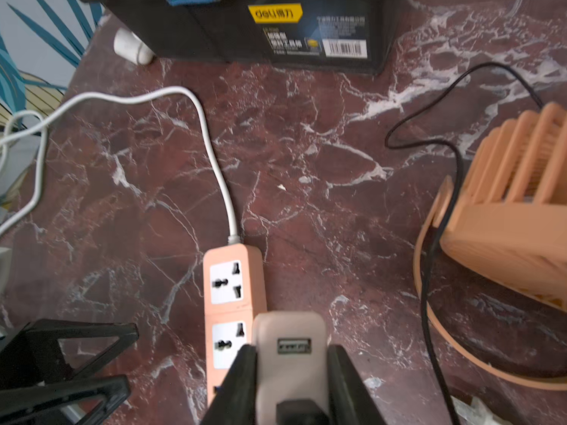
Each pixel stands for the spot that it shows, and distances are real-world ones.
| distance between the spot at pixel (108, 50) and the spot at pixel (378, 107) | 47.6 cm. |
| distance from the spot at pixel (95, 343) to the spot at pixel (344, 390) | 36.1 cm. |
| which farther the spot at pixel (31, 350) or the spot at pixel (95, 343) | The spot at pixel (95, 343). |
